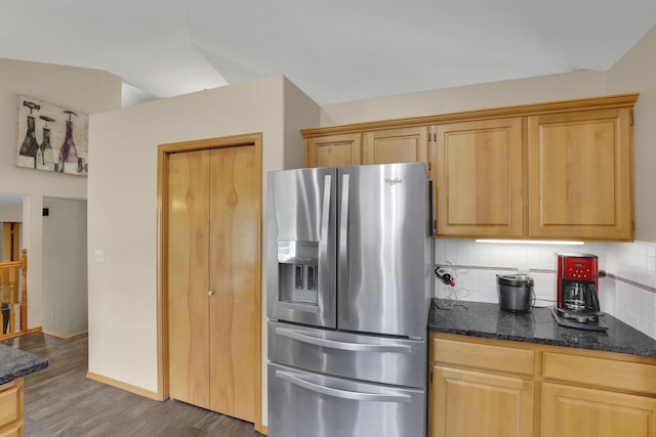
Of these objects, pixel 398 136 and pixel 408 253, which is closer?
pixel 408 253

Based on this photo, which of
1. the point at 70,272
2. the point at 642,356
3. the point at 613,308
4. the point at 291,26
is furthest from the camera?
the point at 70,272

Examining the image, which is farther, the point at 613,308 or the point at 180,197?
the point at 180,197

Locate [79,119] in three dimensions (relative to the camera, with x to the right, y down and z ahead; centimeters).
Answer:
(-414, -166, 525)

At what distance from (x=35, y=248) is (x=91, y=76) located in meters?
2.99

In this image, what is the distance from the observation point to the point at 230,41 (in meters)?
2.97

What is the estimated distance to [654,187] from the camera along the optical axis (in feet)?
5.29

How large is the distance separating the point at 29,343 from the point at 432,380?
4996 mm

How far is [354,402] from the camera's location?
68.3 inches

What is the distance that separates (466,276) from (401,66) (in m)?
1.73

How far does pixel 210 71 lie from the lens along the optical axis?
4.29 m

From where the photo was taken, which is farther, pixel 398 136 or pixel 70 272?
pixel 70 272

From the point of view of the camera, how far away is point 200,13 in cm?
258

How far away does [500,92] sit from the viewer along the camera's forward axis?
2.45 meters

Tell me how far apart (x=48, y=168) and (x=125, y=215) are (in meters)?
3.30

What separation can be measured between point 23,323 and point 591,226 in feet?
21.7

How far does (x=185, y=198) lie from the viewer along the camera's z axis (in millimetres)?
2607

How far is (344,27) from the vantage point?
2.22 meters

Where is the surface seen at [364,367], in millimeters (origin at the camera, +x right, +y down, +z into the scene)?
(200, 823, 1733)

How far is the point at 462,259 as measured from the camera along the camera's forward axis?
239 centimetres

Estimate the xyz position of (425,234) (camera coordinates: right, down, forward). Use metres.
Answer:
(0.52, 0.09, 1.68)

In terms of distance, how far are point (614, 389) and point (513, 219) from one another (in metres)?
0.95

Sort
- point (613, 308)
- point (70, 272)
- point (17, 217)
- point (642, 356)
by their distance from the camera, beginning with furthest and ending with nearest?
point (17, 217) → point (70, 272) → point (613, 308) → point (642, 356)
